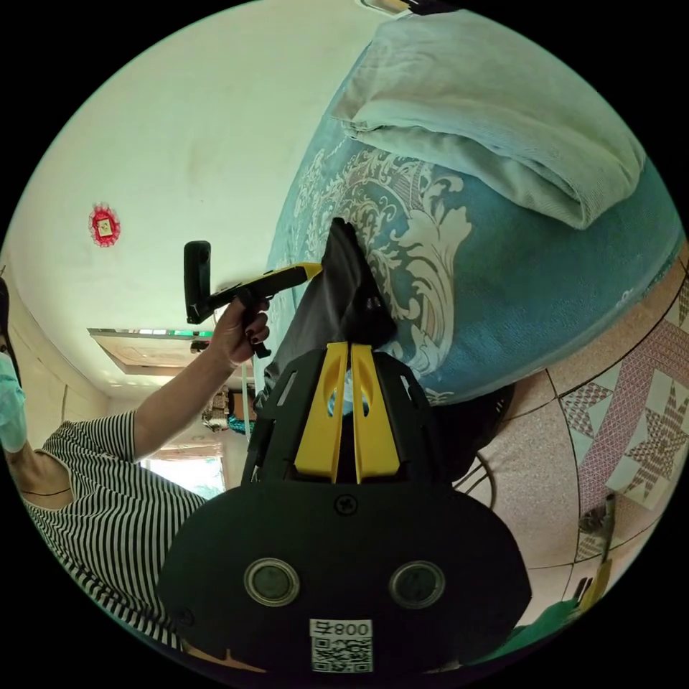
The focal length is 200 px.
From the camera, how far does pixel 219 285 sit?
150.6cm

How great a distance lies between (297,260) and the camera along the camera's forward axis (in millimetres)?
680

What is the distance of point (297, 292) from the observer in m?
0.63

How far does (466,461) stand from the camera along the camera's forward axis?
43.7 centimetres

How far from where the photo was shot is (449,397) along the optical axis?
249 mm
